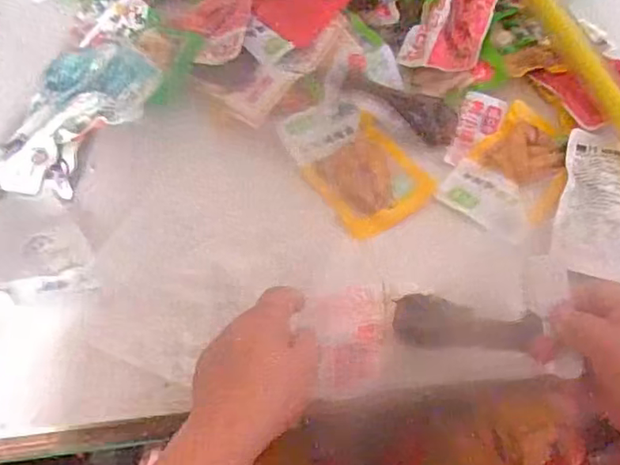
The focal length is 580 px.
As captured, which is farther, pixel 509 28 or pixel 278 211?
pixel 509 28

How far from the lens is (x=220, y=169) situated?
19.71 inches

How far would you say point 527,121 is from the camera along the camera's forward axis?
19.39 inches

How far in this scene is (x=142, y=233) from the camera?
1.537 ft

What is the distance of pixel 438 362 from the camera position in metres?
0.378

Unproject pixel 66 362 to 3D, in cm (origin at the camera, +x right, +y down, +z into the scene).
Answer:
(-16.4, 8.8, 41.1)

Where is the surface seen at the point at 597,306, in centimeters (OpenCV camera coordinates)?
(17.6, 4.5, 34.0)

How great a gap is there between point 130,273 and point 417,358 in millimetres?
224

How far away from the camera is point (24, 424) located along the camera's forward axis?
39.4 centimetres

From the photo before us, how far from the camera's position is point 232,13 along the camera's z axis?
1.795 feet

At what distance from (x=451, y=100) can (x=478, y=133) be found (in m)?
0.041

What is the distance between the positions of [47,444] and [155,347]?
0.090 meters

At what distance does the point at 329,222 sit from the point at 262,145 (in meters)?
0.101

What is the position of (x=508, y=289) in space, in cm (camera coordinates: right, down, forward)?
(13.3, 3.8, 37.7)

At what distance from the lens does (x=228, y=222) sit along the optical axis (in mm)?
471

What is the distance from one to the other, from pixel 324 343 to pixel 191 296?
0.108 meters

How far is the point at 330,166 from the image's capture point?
48.8cm

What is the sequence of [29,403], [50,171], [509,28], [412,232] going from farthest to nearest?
[509,28] > [50,171] > [412,232] > [29,403]

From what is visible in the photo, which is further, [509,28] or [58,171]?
[509,28]

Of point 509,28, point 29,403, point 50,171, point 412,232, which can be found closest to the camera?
point 29,403

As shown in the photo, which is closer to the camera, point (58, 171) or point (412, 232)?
point (412, 232)

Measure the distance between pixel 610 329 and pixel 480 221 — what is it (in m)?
0.146

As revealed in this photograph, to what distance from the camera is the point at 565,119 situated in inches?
19.03
